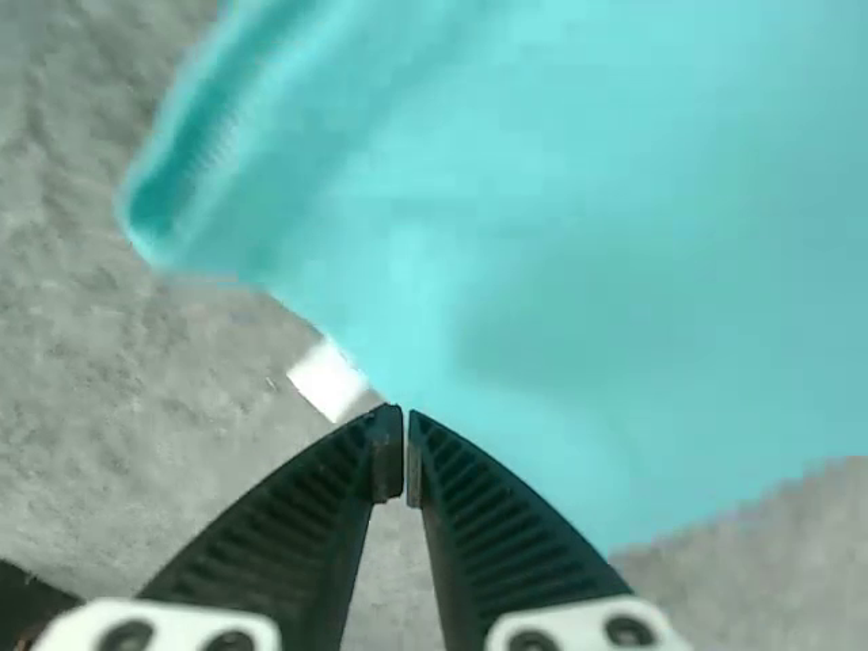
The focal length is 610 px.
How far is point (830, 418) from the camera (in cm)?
17.5
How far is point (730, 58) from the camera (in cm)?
12.3
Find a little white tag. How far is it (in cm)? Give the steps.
Location: (326, 377)
Edges: (304, 356), (353, 405)
Size in pixels = sqrt((353 - 304)^2 + (405 - 356)^2) = 69 px
Physical size: about 2.1 cm
Distance = focal length * physical size / size in pixels = 610 * 2.1 / 69 = 18.6 cm
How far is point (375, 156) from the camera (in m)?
0.140
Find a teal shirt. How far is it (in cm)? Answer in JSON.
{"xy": [570, 204], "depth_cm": 14.3}
